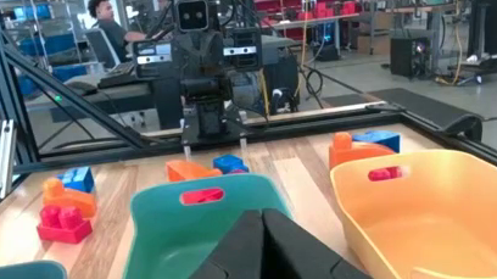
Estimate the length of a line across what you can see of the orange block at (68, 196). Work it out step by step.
Physical size ≈ 7.4 cm
Opposite edges: (42, 189), (95, 205)
Size in pixels = sqrt((95 - 42)^2 + (205 - 189)^2) = 55 px
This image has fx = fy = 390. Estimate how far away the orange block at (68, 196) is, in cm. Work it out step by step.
Distance = focal length * physical size / size in pixels = 390 * 7.4 / 55 = 52.5 cm
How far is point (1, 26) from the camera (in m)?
0.682
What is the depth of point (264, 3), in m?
4.532
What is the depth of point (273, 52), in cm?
114.8
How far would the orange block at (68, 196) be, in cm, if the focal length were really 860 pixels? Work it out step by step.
Distance = focal length * physical size / size in pixels = 860 * 7.4 / 55 = 115.7 cm
